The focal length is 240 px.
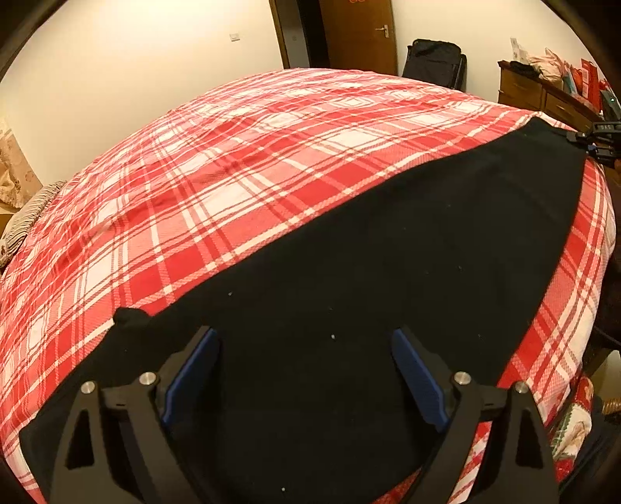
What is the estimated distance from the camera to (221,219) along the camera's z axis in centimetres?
20.3

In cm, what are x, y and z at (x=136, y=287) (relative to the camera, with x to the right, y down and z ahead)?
(-14.0, 1.9, 16.2)

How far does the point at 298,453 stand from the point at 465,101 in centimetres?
64.4

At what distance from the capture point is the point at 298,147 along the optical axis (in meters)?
0.266

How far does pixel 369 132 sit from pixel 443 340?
26.6 centimetres

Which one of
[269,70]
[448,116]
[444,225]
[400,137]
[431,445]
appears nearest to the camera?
[431,445]

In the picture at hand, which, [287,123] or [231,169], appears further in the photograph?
[287,123]

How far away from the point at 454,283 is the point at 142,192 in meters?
0.382

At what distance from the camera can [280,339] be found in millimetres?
115

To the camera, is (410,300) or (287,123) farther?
(287,123)

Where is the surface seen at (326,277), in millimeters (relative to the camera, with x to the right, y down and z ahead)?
(13, 7, 132)

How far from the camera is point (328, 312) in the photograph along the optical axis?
12.1cm

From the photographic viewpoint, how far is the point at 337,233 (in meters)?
0.147

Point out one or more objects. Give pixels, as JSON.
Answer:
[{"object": "wooden dresser", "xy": [543, 92]}, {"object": "striped pillow", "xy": [27, 221]}, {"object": "black bag", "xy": [434, 62]}, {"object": "door", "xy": [357, 35]}]

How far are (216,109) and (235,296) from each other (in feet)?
2.193

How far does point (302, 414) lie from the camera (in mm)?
93

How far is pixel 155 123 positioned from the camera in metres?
0.787

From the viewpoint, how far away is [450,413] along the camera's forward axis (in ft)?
0.170
